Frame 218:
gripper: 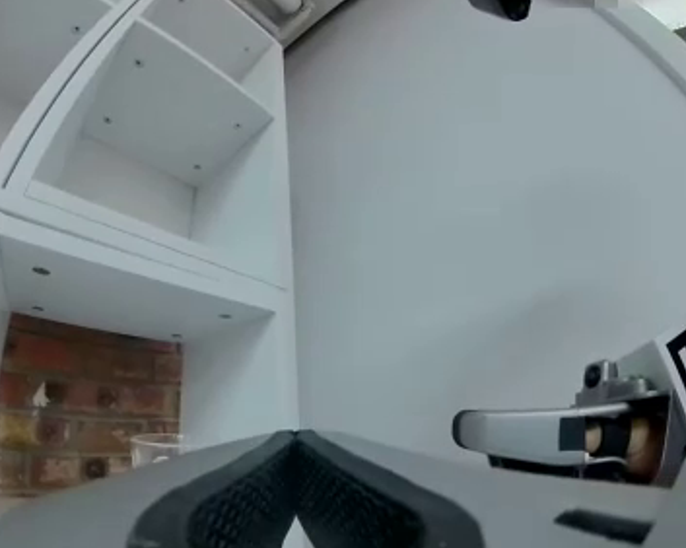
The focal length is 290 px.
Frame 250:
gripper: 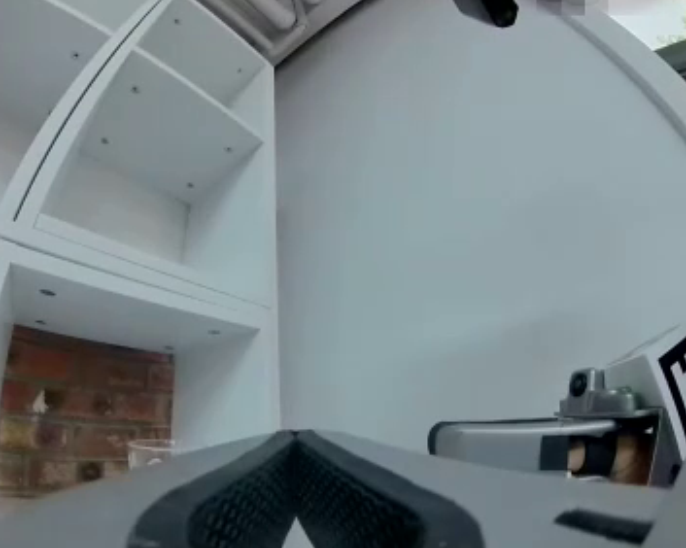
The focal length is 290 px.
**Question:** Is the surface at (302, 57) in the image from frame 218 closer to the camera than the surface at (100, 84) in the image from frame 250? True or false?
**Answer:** false

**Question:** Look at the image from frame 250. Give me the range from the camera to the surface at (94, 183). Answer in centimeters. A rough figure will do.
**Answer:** 40 centimetres

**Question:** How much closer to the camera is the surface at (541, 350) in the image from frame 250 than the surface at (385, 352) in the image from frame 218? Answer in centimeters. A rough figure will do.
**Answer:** 13 centimetres

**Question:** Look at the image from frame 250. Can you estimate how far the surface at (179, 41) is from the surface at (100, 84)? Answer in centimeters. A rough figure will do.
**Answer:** 43 centimetres

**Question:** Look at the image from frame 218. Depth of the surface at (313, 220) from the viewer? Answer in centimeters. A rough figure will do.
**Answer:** 85 centimetres

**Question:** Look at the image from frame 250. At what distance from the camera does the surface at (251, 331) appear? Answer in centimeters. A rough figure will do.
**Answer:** 33 centimetres

